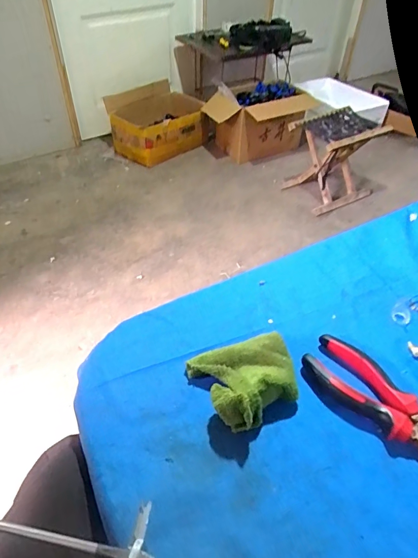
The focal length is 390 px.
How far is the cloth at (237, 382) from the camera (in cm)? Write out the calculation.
Edges: (187, 378), (286, 345)
Physical span ≈ 9.7 cm
Span in the image = √((286 − 187)² + (378 − 345)²) = 104 px
Depth = focal length × physical span / span in the image = 390 × 9.7 / 104 = 36.4 cm
